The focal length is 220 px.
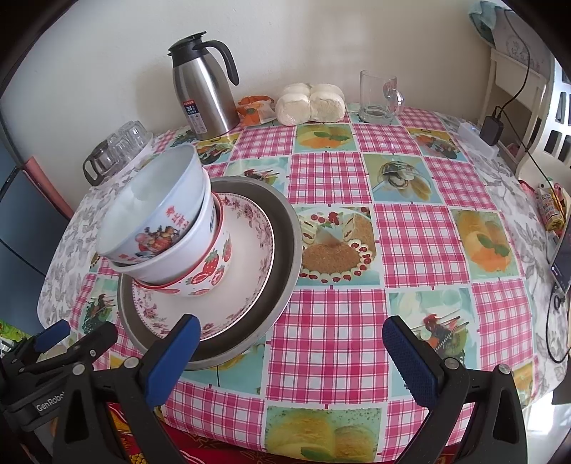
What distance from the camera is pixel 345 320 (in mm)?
215

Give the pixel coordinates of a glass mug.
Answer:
[378, 96]

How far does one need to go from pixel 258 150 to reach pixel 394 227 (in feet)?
0.94

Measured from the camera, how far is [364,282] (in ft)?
0.76

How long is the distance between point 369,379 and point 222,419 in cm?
15.7

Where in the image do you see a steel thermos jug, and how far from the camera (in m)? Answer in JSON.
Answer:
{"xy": [205, 96], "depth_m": 0.371}

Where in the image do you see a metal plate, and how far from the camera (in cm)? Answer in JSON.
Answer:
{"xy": [285, 242], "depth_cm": 20.5}

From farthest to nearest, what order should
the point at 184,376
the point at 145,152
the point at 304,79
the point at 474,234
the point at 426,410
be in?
the point at 145,152, the point at 304,79, the point at 474,234, the point at 184,376, the point at 426,410

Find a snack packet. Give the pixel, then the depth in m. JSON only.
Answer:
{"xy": [255, 110], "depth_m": 0.421}

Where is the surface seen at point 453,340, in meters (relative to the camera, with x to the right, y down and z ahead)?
(0.181, 0.098, 0.177)

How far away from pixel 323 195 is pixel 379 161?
0.13m

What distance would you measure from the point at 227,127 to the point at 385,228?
17.05 inches

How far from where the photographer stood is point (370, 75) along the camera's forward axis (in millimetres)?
340

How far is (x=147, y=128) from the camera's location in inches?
22.64

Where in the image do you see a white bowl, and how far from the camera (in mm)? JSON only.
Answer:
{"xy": [186, 253], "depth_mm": 143}

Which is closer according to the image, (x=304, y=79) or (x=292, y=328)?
(x=292, y=328)

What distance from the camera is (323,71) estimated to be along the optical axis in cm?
43.2

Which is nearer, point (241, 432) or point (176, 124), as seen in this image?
point (241, 432)

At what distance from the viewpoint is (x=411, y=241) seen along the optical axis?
248 millimetres

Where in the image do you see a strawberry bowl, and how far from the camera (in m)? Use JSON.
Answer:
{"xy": [210, 275], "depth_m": 0.183}

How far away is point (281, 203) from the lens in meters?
0.23

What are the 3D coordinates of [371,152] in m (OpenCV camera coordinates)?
(0.145, -0.175, 0.342)

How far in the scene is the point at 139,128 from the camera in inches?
19.43
